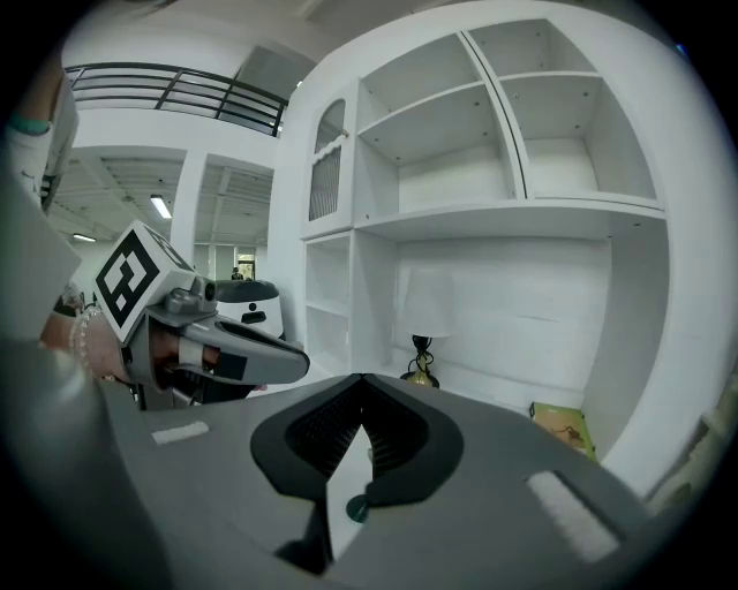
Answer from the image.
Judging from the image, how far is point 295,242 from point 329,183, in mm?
roughly 835 mm

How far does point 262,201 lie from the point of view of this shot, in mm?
Depth: 2796 mm.

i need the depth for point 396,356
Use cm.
Looks like 66.8 cm.

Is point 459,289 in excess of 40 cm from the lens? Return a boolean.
true

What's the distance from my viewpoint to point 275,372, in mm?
Approximately 123 mm.

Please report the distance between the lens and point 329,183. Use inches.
Close to 20.6 in.

